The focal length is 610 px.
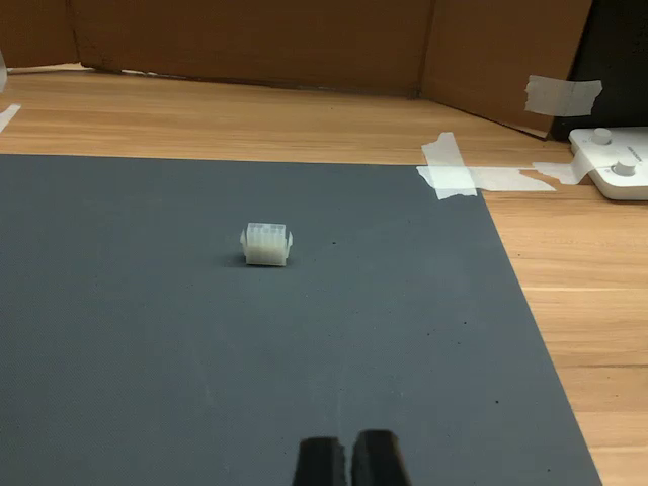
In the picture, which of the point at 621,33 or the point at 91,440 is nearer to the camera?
the point at 91,440

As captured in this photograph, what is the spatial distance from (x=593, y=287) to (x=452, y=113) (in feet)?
0.748

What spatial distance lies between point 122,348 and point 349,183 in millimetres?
205

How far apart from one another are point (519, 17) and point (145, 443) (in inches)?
16.15

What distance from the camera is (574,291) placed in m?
0.376

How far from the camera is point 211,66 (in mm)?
562

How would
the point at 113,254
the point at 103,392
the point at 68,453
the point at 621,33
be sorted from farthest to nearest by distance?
the point at 621,33, the point at 113,254, the point at 103,392, the point at 68,453

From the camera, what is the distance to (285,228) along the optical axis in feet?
1.212

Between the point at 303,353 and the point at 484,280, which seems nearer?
the point at 303,353

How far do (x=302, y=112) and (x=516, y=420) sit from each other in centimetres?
32.8

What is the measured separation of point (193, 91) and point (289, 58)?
0.296ft

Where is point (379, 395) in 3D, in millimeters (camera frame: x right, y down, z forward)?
(27, 75, 306)

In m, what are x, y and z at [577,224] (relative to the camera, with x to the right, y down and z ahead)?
(0.175, -0.014, 0.431)

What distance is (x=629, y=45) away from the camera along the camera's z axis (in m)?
0.476

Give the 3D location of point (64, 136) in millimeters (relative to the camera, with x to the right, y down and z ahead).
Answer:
(-201, -83, 479)

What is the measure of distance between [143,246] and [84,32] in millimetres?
269

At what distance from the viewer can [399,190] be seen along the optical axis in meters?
0.448

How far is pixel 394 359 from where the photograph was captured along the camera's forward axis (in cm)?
32.4

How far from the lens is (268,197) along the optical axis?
43.1cm

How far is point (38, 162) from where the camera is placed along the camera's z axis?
0.448 m

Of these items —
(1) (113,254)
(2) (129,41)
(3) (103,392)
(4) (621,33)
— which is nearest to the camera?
(3) (103,392)

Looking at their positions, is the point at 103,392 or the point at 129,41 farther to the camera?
the point at 129,41

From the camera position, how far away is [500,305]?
14.24 inches
